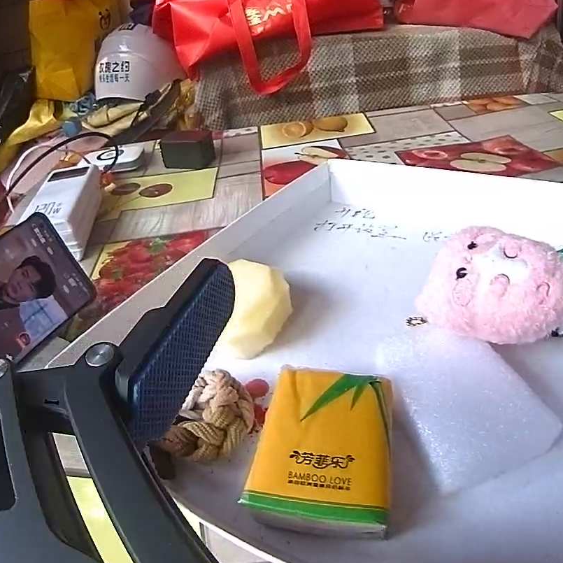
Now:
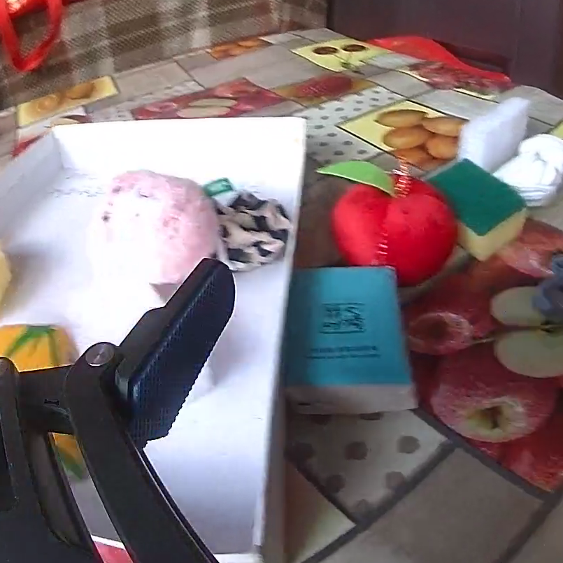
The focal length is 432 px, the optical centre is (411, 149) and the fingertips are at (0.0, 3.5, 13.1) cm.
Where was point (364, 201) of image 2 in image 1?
out of view
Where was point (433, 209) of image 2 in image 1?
out of view
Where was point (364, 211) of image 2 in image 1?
out of view
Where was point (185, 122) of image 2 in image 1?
[468, 175]
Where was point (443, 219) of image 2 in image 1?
out of view
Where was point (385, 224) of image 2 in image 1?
out of view
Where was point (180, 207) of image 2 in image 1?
[549, 272]
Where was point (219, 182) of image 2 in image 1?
out of view
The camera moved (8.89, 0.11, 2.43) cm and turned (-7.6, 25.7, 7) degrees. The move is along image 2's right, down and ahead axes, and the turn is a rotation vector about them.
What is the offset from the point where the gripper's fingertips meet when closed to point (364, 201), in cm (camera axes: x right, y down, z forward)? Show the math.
In image 1: out of view, so can't triangulate
Depth by eye ≈ 22.8 cm
Right of the camera = (x - centre x) * depth / focal length = (364 - 411) * 22.8 / 432 = -2.5 cm
Down from the camera = (y - centre y) * depth / focal length = (201 - 149) * 22.8 / 432 = 2.7 cm
From the fingertips = (right, down, depth) - fingertips = (-2.5, 2.7, 22.8) - (0.0, 3.5, 13.1) = (-2.5, -0.8, 9.7) cm
If I closed now, would that point be between the fingertips? no
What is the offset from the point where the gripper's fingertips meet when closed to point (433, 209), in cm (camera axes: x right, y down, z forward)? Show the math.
In image 1: out of view, so can't triangulate
Depth by eye ≈ 22.9 cm
Right of the camera = (x - centre x) * depth / focal length = (433 - 411) * 22.9 / 432 = 1.2 cm
Down from the camera = (y - centre y) * depth / focal length = (209 - 149) * 22.9 / 432 = 3.2 cm
From the fingertips = (right, down, depth) - fingertips = (1.2, 3.2, 22.9) - (0.0, 3.5, 13.1) = (1.2, -0.3, 9.8) cm
If I closed now, would that point be between the fingertips? no
